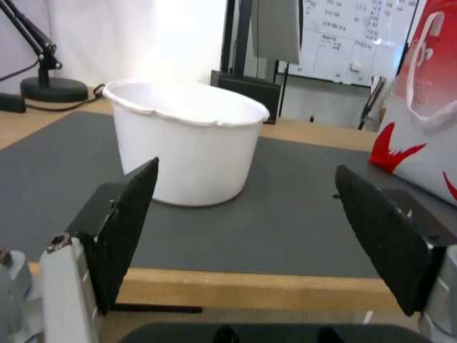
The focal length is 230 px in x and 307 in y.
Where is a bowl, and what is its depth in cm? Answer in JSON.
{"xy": [185, 143], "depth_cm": 26.2}
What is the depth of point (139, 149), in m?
0.275
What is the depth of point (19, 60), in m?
0.630
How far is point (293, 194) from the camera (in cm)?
38.0
